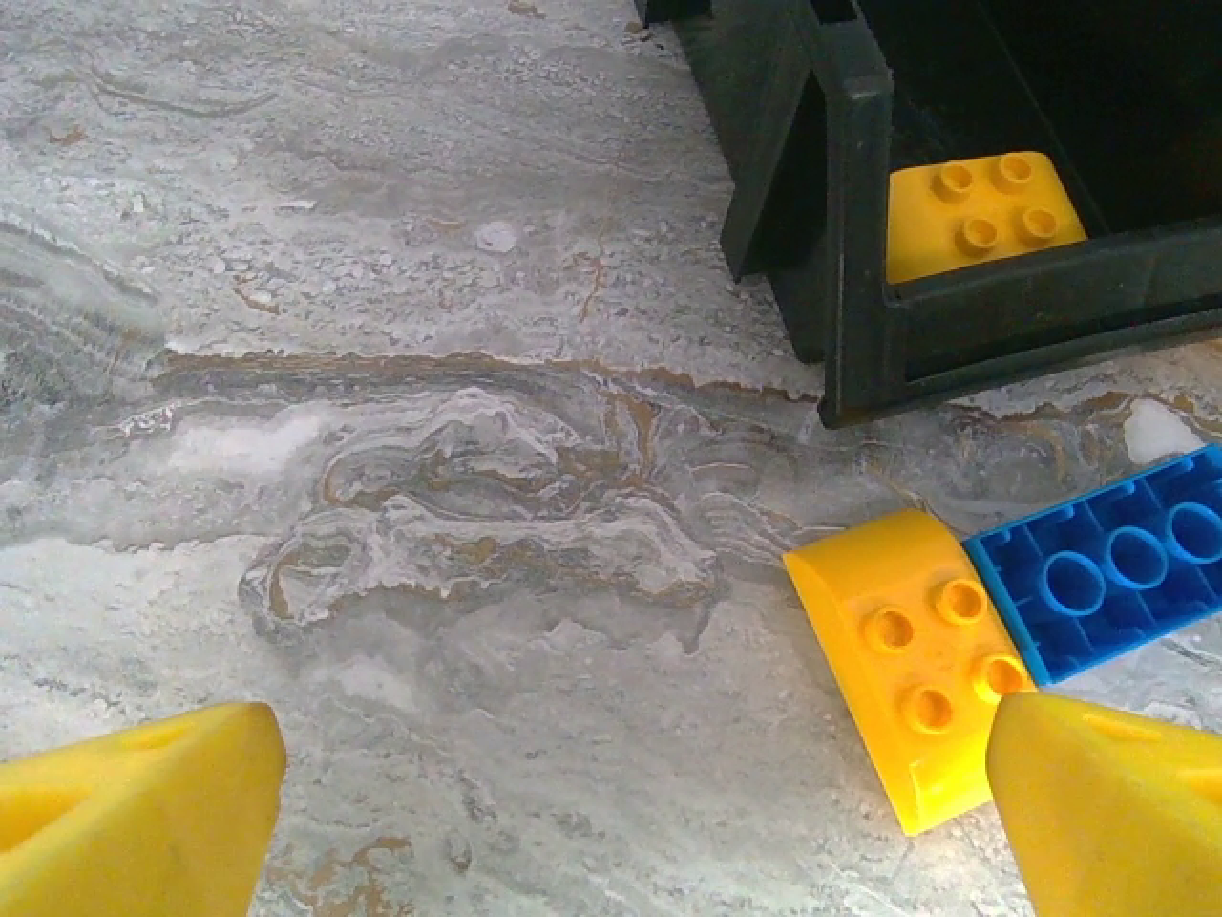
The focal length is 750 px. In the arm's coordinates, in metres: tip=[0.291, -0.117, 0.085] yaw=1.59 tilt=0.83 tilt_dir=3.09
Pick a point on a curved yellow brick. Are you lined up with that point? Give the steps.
Curved yellow brick: pixel (917, 660)
Going straight down, the gripper lands at: (604, 750)
Gap right in the picture ≈ 0.061 m
Gap up in the picture ≈ 0.017 m
Picture right, in the arm's axes = (cos(yaw), sin(yaw)) = (cos(1.59), sin(1.59)) = (-0.019, 1.000)
Picture up, in the arm's axes = (-sin(yaw), cos(yaw)) = (-1.000, -0.019)
Move = gap right * picture right + gap up * picture up = 0.061 * (-0.019, 1.000) + 0.017 * (-1.000, -0.019) = (-0.018, 0.061) m
New position = tip + move = (0.291, -0.117) + (-0.018, 0.061) = (0.273, -0.056) m
Distance to move = sqrt((-0.018)^2 + 0.061^2) = 0.064 m
Lined up (within 0.02 m)? 0.064 >= 0.02, so no
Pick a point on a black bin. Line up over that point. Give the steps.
Black bin: pixel (860, 230)
Going straight down, the gripper lands at: (604, 750)
Gap right in the picture ≈ 0.043 m
Gap up in the picture ≈ 0.087 m
Picture right, in the arm's axes = (cos(yaw), sin(yaw)) = (cos(1.59), sin(1.59)) = (-0.019, 1.000)
Picture up, in the arm's axes = (-sin(yaw), cos(yaw)) = (-1.000, -0.019)
Move = gap right * picture right + gap up * picture up = 0.043 * (-0.019, 1.000) + 0.087 * (-1.000, -0.019) = (-0.088, 0.041) m
New position = tip + move = (0.291, -0.117) + (-0.088, 0.041) = (0.203, -0.076) m
Distance to move = sqrt((-0.088)^2 + 0.041^2) = 0.097 m
Lined up already (within 0.02 m)? 0.097 >= 0.02, so no
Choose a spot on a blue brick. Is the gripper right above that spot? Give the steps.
Blue brick: pixel (1117, 575)
Going straight down, the gripper lands at: (604, 750)
Gap right in the picture ≈ 0.105 m
Gap up in the picture ≈ 0.034 m
Picture right, in the arm's axes = (cos(yaw), sin(yaw)) = (cos(1.59), sin(1.59)) = (-0.019, 1.000)
Picture up, in the arm's axes = (-sin(yaw), cos(yaw)) = (-1.000, -0.019)
Move = gap right * picture right + gap up * picture up = 0.105 * (-0.019, 1.000) + 0.034 * (-1.000, -0.019) = (-0.036, 0.104) m
New position = tip + move = (0.291, -0.117) + (-0.036, 0.104) = (0.255, -0.013) m
Distance to move = sqrt((-0.036)^2 + 0.104^2) = 0.110 m
Lined up (within 0.02 m)? 0.110 >= 0.02, so no
